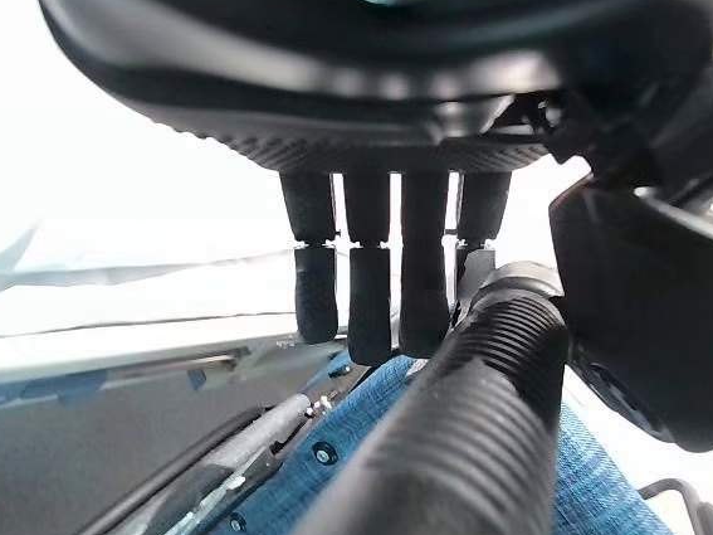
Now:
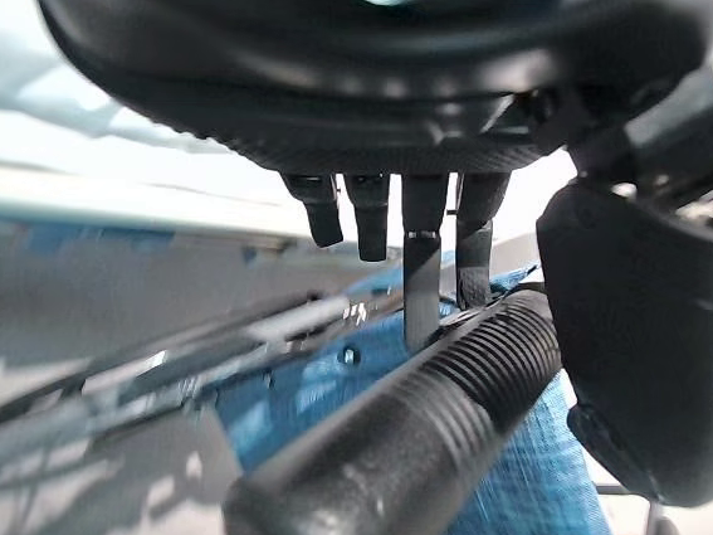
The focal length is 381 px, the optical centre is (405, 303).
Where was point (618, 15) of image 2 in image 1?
on the gripper
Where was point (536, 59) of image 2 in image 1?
on the gripper
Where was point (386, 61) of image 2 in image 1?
on the gripper
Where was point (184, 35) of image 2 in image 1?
on the gripper
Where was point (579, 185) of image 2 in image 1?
on the gripper
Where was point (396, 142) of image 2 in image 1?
on the gripper
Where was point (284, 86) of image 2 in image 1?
on the gripper
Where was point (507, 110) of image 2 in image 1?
on the gripper
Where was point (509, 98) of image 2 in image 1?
on the gripper
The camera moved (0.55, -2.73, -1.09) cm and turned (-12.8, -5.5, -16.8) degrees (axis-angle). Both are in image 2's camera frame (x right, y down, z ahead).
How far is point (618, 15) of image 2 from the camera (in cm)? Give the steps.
Match in image 1: it moves with the camera, so can't triangulate
Estimated depth: about 3.9 cm
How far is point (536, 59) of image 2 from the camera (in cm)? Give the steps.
Match in image 1: it moves with the camera, so can't triangulate
Estimated depth: about 4.4 cm
